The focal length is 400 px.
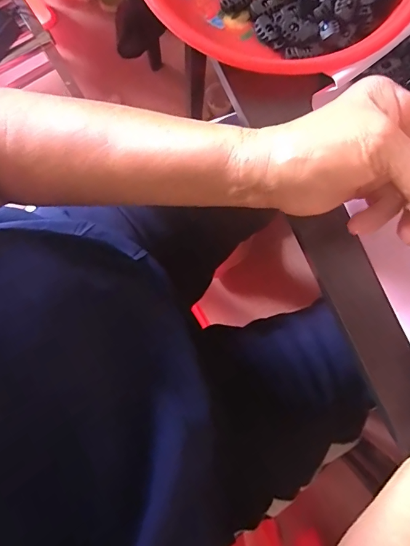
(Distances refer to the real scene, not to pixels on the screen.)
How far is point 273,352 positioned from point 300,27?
0.348 meters

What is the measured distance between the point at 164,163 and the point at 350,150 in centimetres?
11.1

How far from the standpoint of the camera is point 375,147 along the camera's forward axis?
0.196m

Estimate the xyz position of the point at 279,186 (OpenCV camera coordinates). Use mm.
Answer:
(44, -52, 226)

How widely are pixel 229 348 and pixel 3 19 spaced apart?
0.735 metres

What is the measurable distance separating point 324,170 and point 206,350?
34.5cm

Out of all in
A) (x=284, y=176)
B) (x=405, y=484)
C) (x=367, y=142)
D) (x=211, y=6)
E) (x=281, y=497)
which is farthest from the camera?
(x=281, y=497)

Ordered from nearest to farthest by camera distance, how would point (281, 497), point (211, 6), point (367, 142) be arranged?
point (367, 142), point (211, 6), point (281, 497)

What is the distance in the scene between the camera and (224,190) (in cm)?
24.7

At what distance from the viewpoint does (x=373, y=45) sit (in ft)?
0.887

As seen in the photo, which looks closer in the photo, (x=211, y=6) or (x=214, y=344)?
(x=211, y=6)

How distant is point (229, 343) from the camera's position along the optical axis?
0.515 meters

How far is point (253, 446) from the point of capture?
44.0 centimetres

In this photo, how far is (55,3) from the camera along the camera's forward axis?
105.5 cm

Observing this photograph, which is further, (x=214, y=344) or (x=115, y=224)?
(x=214, y=344)

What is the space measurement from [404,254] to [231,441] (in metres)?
0.268

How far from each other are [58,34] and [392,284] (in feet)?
3.972

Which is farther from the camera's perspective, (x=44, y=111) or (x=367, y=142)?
(x=44, y=111)

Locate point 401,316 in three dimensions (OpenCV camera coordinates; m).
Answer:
(0.136, 0.028, 0.281)

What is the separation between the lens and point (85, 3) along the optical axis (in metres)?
1.036

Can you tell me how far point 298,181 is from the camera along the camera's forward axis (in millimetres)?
218

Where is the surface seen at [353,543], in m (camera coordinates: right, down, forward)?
(0.093, 0.167, 0.279)

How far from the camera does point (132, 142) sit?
249mm
